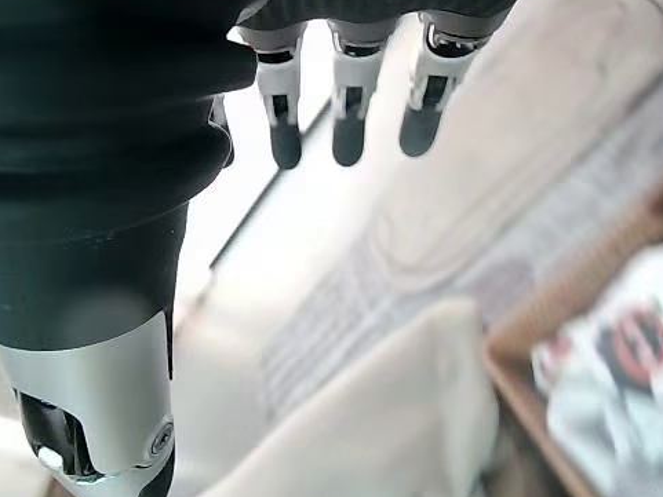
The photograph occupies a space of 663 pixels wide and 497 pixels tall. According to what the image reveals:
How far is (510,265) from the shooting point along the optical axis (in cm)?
77.0

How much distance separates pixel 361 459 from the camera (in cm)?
37.9

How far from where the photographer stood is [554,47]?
93.2 cm

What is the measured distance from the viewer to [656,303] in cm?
34.2

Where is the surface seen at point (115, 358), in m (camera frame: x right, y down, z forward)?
(-0.033, 0.017, 0.062)

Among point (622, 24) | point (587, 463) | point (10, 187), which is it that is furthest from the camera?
point (622, 24)

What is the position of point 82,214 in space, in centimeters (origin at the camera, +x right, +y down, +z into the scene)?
(-2.8, -0.4, 4.6)

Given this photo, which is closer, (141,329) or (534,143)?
(141,329)

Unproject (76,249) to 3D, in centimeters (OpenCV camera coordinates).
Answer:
(-3.0, 0.0, 4.9)

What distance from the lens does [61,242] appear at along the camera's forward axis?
0.154 ft

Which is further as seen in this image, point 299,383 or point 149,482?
point 299,383

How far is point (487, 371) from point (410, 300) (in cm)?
45.2

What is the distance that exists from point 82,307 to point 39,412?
0.073ft

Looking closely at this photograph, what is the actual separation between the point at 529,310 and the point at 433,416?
0.148 meters

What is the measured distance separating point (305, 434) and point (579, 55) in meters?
0.853

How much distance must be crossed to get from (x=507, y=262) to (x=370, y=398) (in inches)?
17.71

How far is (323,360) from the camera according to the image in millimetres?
1049

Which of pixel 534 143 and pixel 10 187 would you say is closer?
pixel 10 187

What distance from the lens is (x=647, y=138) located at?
27.45 inches

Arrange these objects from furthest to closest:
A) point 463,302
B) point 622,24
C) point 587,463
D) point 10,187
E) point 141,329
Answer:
point 622,24 > point 463,302 > point 587,463 > point 141,329 > point 10,187

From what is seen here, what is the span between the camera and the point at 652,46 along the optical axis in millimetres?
763

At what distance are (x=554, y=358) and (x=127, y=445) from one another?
16.42 inches

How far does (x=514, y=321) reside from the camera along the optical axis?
464 millimetres
